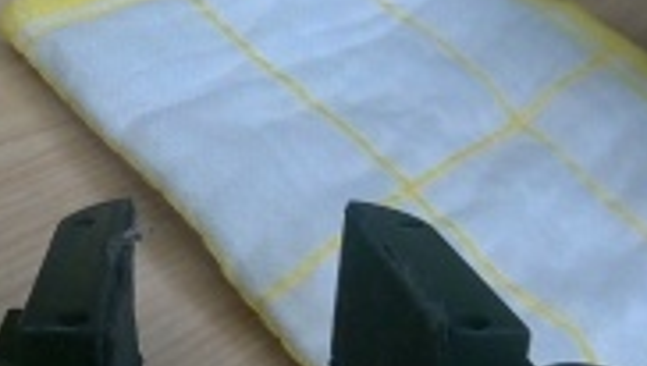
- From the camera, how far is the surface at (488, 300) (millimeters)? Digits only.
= 81
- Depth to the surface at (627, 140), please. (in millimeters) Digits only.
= 204
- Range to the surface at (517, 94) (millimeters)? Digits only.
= 204
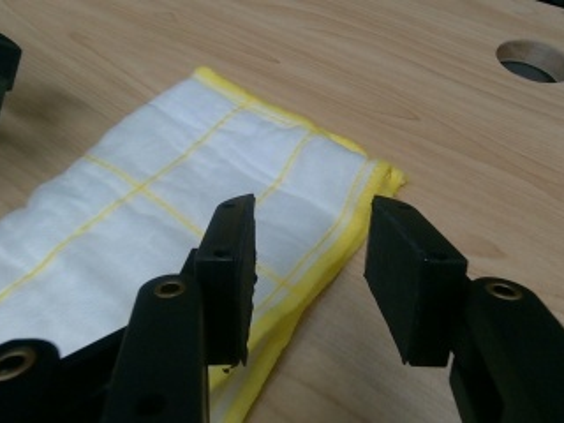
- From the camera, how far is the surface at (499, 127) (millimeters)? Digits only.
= 222
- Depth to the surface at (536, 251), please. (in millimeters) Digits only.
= 176
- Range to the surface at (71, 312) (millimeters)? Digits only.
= 139
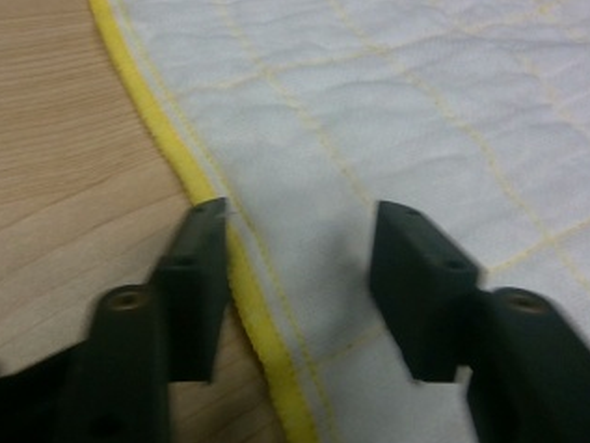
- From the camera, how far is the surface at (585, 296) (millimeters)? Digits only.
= 123
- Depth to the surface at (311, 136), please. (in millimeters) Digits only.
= 136
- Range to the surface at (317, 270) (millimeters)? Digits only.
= 113
